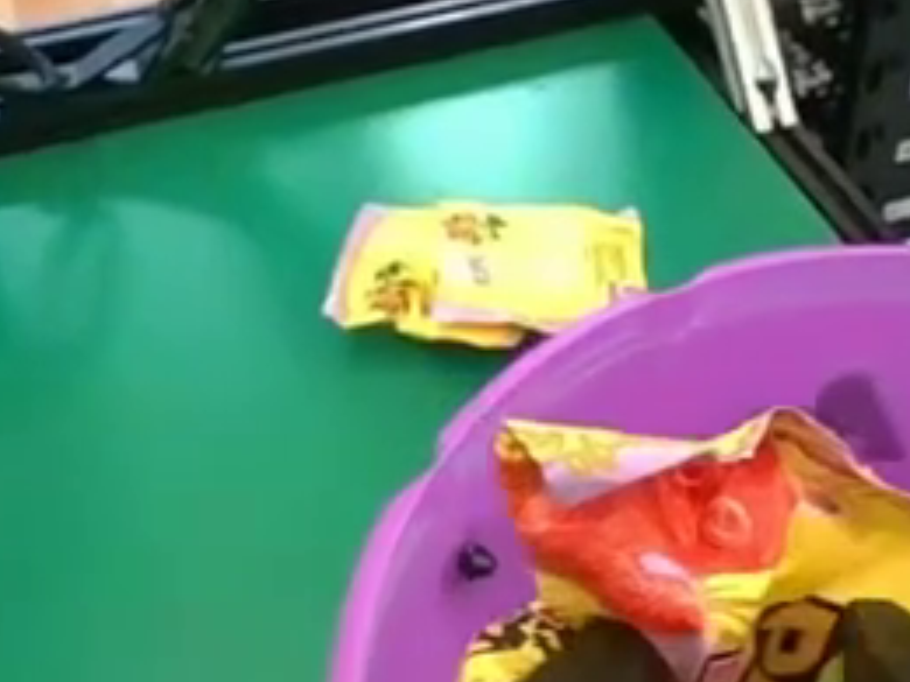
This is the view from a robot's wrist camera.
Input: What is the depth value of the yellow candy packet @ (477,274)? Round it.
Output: The depth is 39 cm.
